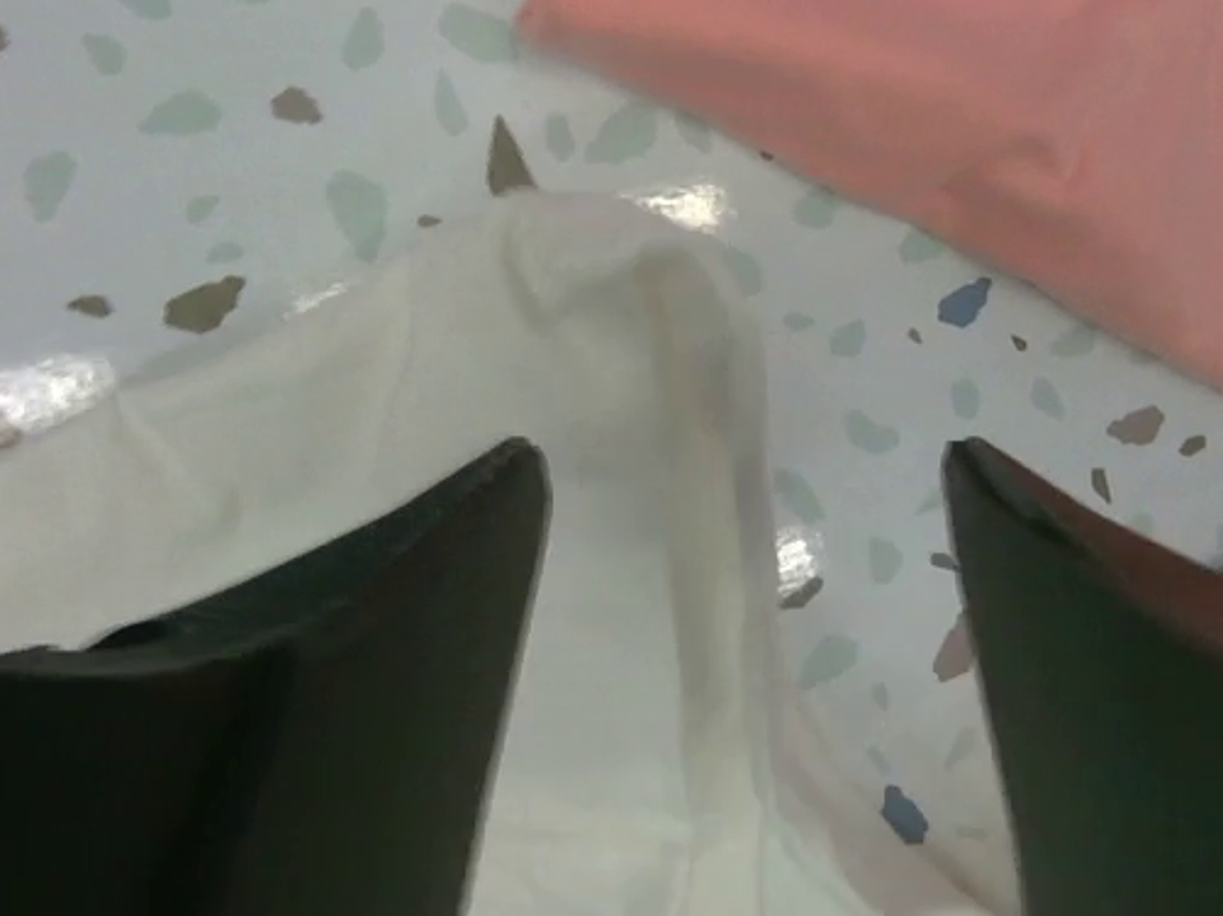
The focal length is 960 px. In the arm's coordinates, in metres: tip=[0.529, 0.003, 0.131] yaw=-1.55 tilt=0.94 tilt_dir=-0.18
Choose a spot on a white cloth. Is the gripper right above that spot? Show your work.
White cloth: at (666, 783)
Where the gripper would land: (634, 426)
Gap right in the picture ≈ 0.010 m
Gap up in the picture ≈ -0.099 m
Picture right, in the arm's axes = (cos(yaw), sin(yaw)) = (cos(-1.55), sin(-1.55)) = (0.021, -1.000)
Picture up, in the arm's axes = (-sin(yaw), cos(yaw)) = (1.000, 0.021)
Move = gap right × picture right + gap up × picture up = 0.010 × (0.021, -1.000) + (-0.099) × (1.000, 0.021) = (-0.099, -0.012) m
New position = tip + move = (0.529, 0.003) + (-0.099, -0.012) = (0.430, -0.009) m
Distance to move = √((-0.099)² + (-0.012)²) = 0.100 m
Lined up (within 0.02 m)? 0.100 ≥ 0.02, so no
